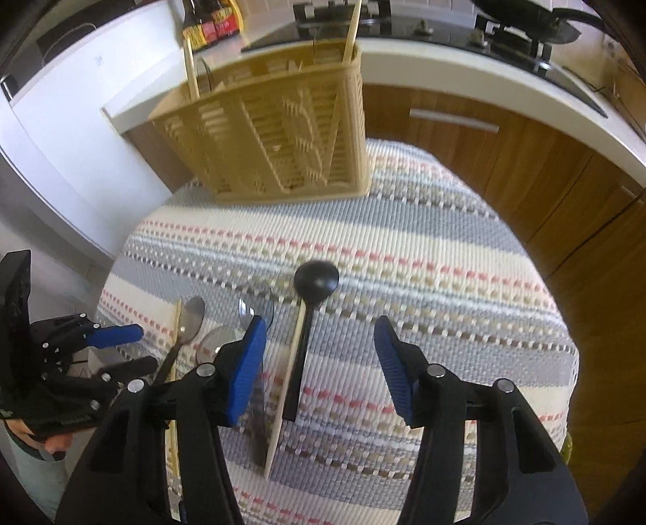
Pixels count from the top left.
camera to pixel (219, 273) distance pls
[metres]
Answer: 0.243 m.
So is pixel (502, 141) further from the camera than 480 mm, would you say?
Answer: no
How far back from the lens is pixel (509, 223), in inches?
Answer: Maybe 17.6 in.
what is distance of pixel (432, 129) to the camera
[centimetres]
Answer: 31.8 cm or so.
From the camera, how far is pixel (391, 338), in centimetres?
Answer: Pixel (391, 338) sits about 10.2 cm away.
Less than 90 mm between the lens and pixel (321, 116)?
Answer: no
